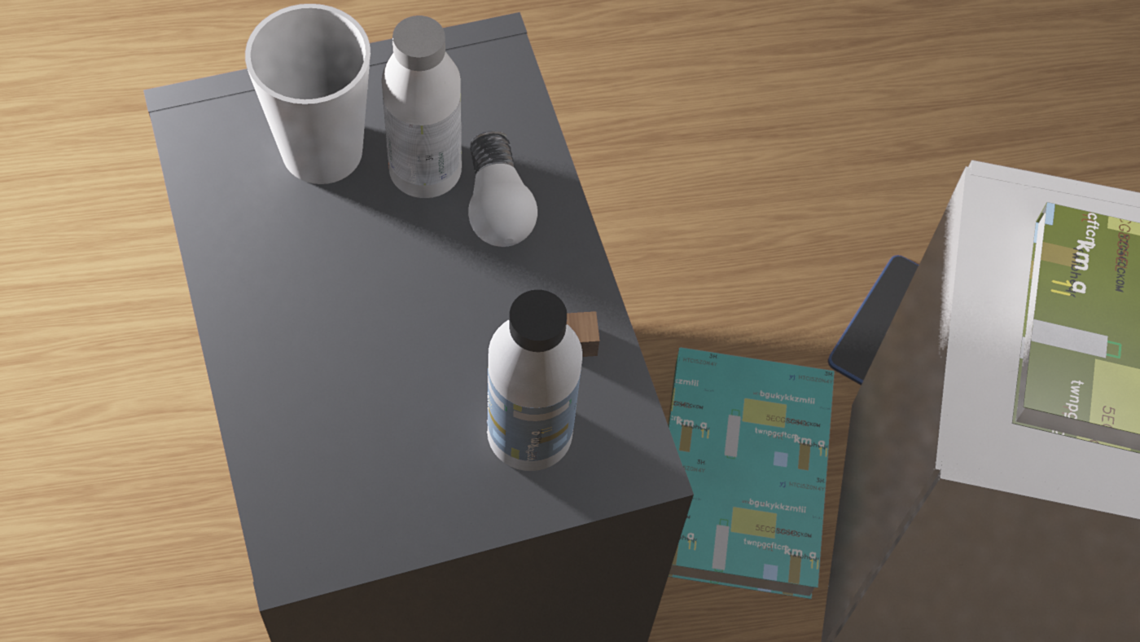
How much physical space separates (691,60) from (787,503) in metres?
0.498

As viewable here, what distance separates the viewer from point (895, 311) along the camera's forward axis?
152.1 centimetres

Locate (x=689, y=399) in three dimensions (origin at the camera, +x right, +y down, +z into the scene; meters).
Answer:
(0.106, 0.070, 1.443)

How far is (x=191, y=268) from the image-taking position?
39.66 inches

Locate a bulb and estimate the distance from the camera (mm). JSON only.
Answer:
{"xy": [499, 193], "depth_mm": 994}

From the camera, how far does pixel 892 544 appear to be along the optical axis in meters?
1.146

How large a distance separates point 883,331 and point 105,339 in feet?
2.345

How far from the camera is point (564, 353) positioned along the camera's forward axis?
0.857 m

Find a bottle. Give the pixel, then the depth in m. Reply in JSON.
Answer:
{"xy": [422, 110], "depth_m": 0.956}

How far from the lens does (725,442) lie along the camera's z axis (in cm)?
142.5

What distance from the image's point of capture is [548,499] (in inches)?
37.29

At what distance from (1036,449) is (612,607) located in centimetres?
29.9

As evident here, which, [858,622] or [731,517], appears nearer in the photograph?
[858,622]

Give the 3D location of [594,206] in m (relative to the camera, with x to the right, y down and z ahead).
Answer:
(0.024, -0.110, 1.569)

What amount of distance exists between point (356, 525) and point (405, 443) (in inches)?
2.27

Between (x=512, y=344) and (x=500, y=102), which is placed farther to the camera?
(x=500, y=102)

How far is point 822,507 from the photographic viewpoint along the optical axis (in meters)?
1.400

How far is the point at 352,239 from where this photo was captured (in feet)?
3.357

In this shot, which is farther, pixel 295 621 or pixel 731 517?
pixel 731 517
